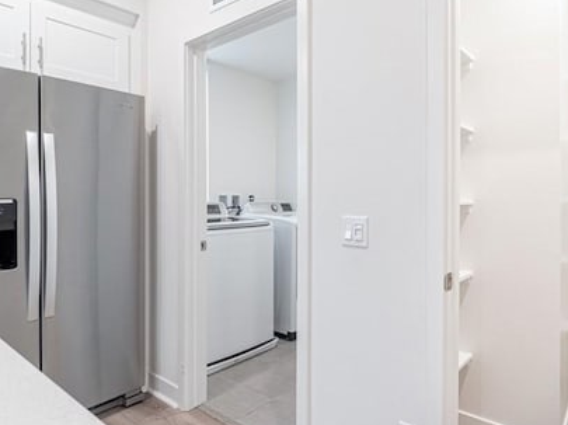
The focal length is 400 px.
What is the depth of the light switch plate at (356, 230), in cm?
161.7
